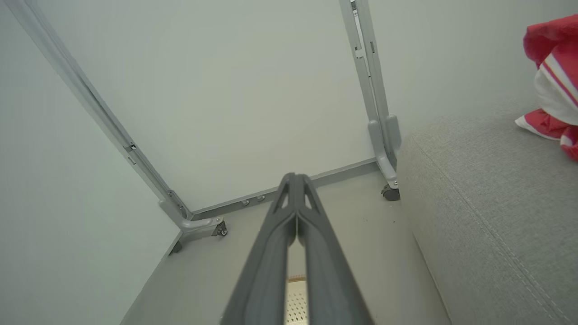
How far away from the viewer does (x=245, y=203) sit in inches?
43.58

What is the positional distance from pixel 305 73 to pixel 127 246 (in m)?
0.858

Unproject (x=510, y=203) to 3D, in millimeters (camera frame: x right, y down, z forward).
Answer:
(251, 48, 240)

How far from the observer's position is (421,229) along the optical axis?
15.97 inches

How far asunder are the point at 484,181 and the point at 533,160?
58 millimetres

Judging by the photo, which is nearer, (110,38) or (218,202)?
(110,38)

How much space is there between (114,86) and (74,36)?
200 millimetres

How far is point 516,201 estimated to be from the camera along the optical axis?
0.236 metres

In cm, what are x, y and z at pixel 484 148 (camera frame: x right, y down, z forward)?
(28.8, -1.9, 31.6)

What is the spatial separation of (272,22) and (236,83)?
0.235m

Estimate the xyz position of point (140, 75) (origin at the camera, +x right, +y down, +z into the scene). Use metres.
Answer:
(-0.545, -0.316, 0.799)

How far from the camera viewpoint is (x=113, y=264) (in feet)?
2.257

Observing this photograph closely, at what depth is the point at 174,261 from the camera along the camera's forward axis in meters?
0.964

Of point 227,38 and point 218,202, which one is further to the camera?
point 218,202

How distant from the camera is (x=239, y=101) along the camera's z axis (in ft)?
2.703

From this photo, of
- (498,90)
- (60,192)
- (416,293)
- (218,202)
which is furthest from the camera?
(218,202)

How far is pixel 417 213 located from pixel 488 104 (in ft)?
0.783

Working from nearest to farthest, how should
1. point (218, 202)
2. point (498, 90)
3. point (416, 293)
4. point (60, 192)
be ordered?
point (416, 293) < point (60, 192) < point (498, 90) < point (218, 202)

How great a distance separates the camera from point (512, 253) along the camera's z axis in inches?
8.34

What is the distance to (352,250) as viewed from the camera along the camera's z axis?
2.168 feet

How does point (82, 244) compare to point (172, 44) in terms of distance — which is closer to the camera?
point (82, 244)

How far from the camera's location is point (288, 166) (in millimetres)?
940

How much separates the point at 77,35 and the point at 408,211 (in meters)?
1.182
